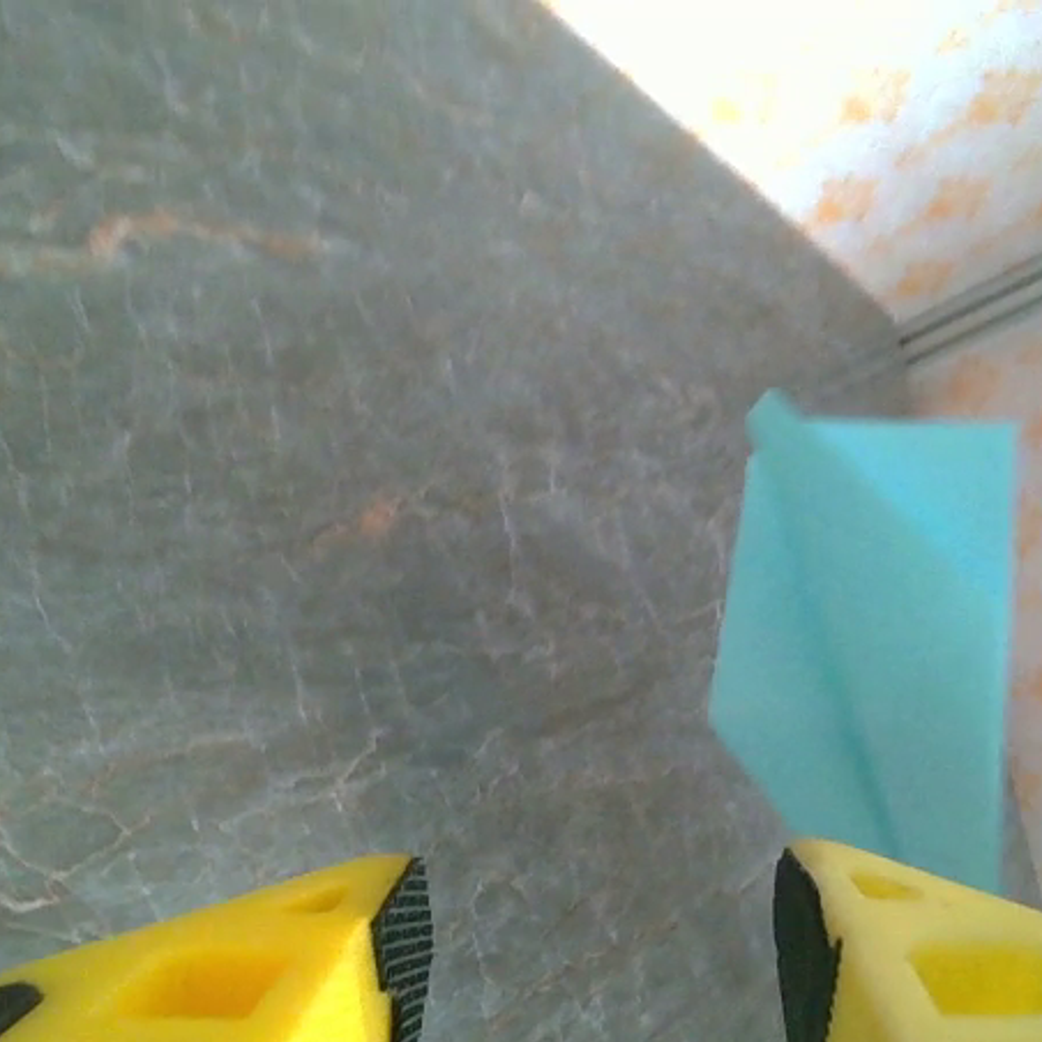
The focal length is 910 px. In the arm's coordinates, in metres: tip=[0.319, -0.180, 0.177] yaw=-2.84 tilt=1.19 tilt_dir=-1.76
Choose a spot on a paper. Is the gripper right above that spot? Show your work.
Paper: pixel (861, 669)
Going straight down, the gripper lands at: (16, 974)
Gap right in the picture ≈ 0.164 m
Gap up in the picture ≈ 0.084 m
Picture right, in the arm's axes = (cos(yaw), sin(yaw)) = (cos(-2.84), sin(-2.84)) = (-0.955, -0.297)
Picture up, in the arm's axes = (-sin(yaw), cos(yaw)) = (0.297, -0.955)
Move = gap right × picture right + gap up × picture up = 0.164 × (-0.955, -0.297) + 0.084 × (0.297, -0.955) = (-0.132, -0.129) m
Goal = tip + move = (0.319, -0.180) + (-0.132, -0.129) = (0.187, -0.309) m
Length of the move = √((-0.132)² + (-0.129)²) = 0.185 m
Lined up (within 0.02 m)? 0.185 ≥ 0.02, so no
